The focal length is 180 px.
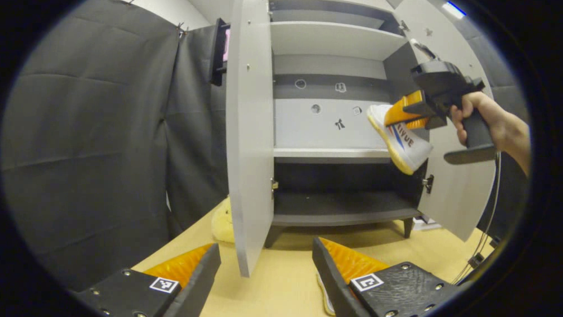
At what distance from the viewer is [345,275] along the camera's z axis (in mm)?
91

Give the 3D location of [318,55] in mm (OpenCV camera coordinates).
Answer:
(168, -493, 636)

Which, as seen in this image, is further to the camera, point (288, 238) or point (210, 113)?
point (210, 113)

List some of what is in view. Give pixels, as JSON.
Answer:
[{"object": "yellow plush toy", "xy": [221, 222]}]

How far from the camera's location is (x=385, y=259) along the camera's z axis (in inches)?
15.01

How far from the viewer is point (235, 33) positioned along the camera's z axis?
0.175 metres

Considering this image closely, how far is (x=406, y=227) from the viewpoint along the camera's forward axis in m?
0.467

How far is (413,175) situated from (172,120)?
114.3cm

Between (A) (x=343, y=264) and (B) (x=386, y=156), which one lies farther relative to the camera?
(B) (x=386, y=156)

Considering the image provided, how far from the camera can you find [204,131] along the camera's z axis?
0.833m

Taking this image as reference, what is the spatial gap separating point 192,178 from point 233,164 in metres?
0.812

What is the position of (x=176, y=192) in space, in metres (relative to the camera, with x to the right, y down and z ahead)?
(-0.603, 0.226, 0.889)

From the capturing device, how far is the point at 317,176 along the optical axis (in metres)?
0.709

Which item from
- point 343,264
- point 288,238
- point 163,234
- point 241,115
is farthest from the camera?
point 163,234

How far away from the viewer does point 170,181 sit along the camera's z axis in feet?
2.874

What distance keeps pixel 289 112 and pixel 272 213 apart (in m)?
0.437

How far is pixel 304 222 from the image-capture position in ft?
1.508

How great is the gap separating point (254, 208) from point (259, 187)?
48 mm
